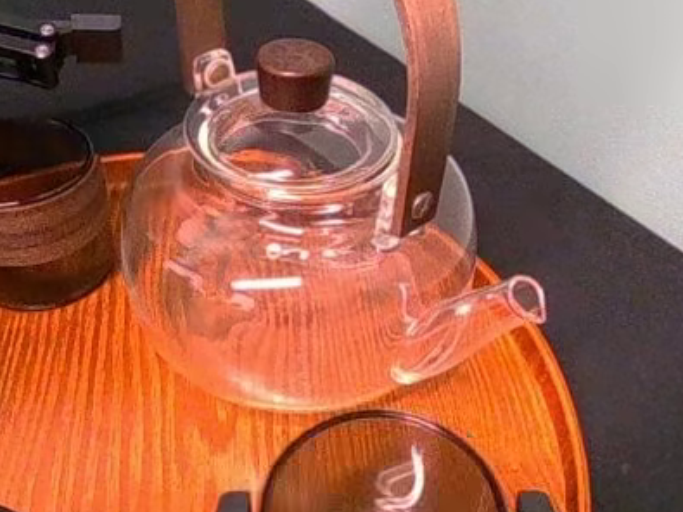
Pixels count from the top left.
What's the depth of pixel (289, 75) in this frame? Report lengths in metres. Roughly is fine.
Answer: About 0.23 metres
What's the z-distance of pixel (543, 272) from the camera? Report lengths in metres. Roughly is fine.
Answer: About 0.34 metres
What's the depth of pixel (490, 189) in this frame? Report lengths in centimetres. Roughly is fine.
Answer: About 40 centimetres
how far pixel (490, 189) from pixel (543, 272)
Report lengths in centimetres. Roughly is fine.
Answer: About 7 centimetres
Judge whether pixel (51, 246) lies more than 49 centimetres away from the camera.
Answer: No
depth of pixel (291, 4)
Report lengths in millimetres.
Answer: About 590 millimetres
